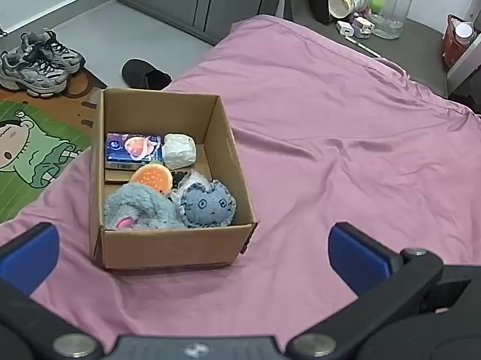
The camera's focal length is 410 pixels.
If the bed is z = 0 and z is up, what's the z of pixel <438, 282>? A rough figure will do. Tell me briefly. Measured up from the bed, pixel <438, 282> is at 0.36 m.
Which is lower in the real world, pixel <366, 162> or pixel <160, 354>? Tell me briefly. The one that's lower is pixel <366, 162>.
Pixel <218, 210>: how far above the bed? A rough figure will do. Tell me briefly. Pixel <218, 210> is 0.07 m above the bed.
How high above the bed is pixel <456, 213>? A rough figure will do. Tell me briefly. Relative to the bed, the height of pixel <456, 213> is 0.00 m.
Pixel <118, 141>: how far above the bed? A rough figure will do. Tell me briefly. Relative to the bed, the height of pixel <118, 141> is 0.03 m.
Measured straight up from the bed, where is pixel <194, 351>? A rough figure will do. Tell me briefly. Pixel <194, 351> is 0.36 m above the bed.
